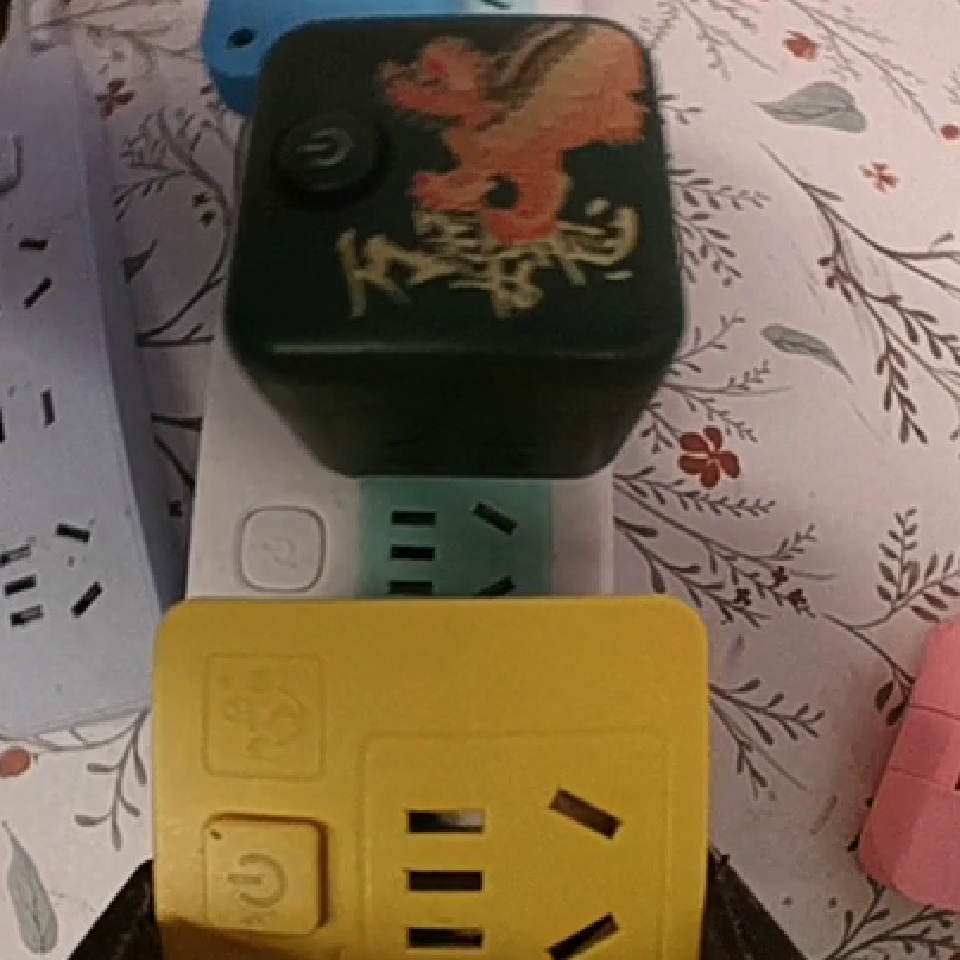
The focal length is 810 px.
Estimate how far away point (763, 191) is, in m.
0.188
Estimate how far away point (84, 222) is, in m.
0.167
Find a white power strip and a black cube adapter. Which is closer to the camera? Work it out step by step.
White power strip: at (58, 500), depth ≈ 15.1 cm
Black cube adapter: at (452, 305), depth ≈ 8.9 cm
Compare the depths: 8.9 < 15.1
Answer: black cube adapter
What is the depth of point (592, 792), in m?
0.074
